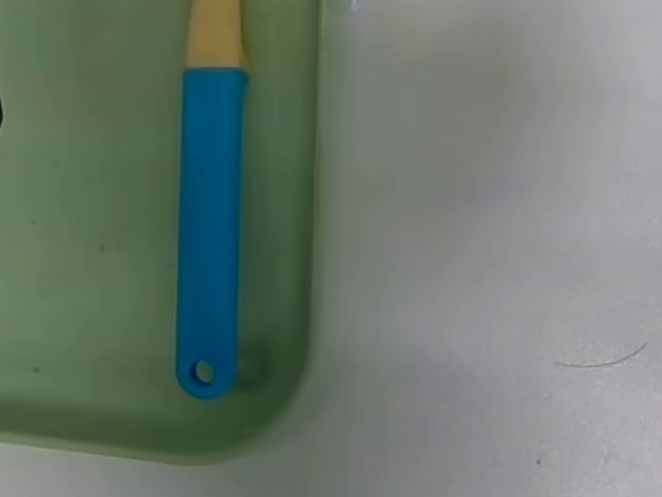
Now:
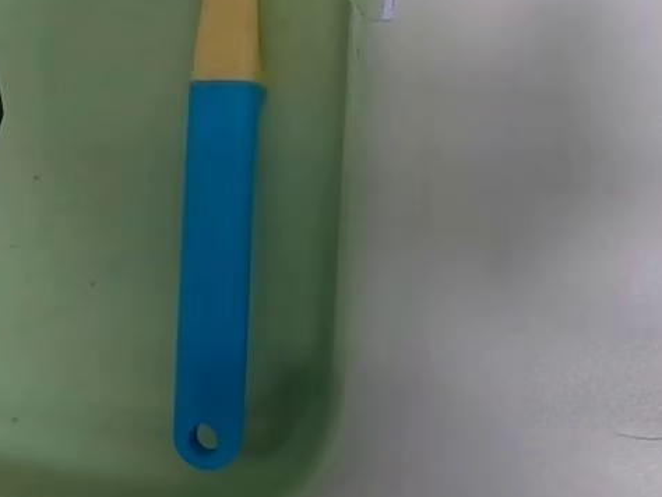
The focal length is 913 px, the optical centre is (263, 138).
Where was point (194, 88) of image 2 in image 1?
[187, 75]
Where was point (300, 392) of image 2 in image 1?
[285, 336]
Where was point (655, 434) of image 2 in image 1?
[589, 362]
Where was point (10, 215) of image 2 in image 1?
[29, 190]
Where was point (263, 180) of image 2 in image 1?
[248, 153]
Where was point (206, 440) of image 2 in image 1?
[203, 375]
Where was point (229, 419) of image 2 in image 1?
[223, 356]
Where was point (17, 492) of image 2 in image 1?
[40, 431]
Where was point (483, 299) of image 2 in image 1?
[440, 250]
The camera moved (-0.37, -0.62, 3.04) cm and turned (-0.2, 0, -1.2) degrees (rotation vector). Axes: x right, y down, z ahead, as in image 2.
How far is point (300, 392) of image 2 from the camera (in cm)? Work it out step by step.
Match in image 1: (285, 336)
Lens distortion: small
Without the rotation = (285, 336) rotated by (0.2, 0, 1.2) degrees = (281, 333)
Disparity in y = 333 − 392 = -59 px
Pixels from centre = 333 − 138 = 195 px
Depth = (focal length × move down − pixels from centre × move ahead) ÷ disparity = (913 × (-0.62) − 195 × 3.04) ÷ (-59) = (-566.06 − 592.8) ÷ (-59) = -1158.86 ÷ (-59) = 19.6 cm
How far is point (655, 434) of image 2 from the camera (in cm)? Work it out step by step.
Match in image 1: (589, 362)
Lens distortion: small
Without the rotation = (589, 362) rotated by (0.2, 0, 1.2) degrees = (584, 365)
Disparity in x = 584 − 655 = -71 px
Pixels from centre = 584 − 263 = 321 px
Depth = (focal length × move right − pixels from centre × move ahead) ÷ disparity = (913 × (-0.37) − 321 × 3.04) ÷ (-71) = (-337.81 − 975.84) ÷ (-71) = -1313.65 ÷ (-71) = 18.5 cm
